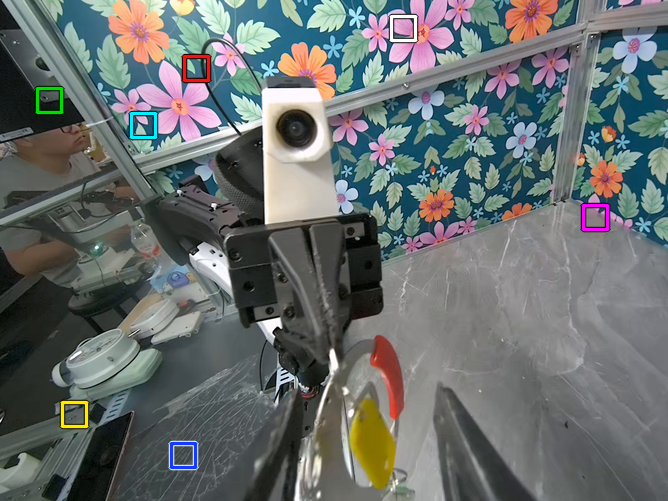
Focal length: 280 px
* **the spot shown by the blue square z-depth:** 52.1 cm
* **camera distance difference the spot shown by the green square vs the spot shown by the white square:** 8.9 cm
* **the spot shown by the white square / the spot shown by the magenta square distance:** 62.7 cm
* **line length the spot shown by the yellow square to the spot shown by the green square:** 59.5 cm
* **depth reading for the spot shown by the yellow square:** 65.0 cm
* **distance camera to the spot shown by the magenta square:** 63.3 cm
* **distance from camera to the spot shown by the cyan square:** 60.2 cm
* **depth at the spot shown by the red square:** 56.0 cm
